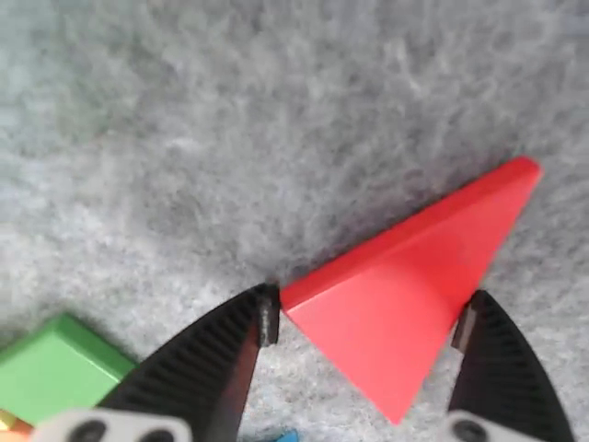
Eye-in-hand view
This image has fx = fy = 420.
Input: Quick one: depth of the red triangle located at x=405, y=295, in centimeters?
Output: 11 centimeters
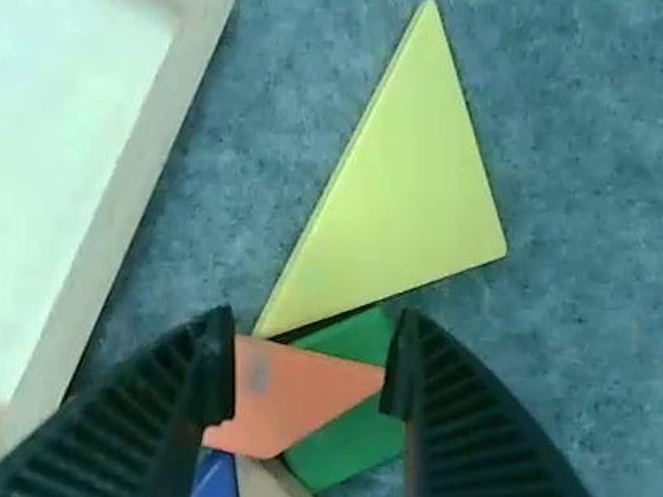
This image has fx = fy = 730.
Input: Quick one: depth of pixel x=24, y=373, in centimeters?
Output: 16 centimeters
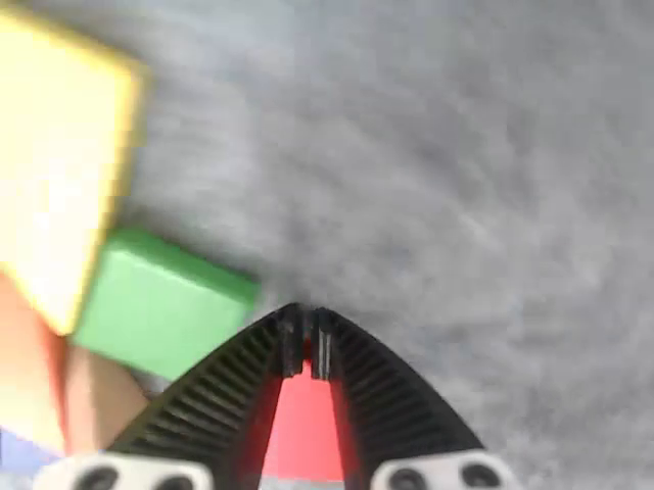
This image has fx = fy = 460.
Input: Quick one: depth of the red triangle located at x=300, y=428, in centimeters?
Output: 14 centimeters
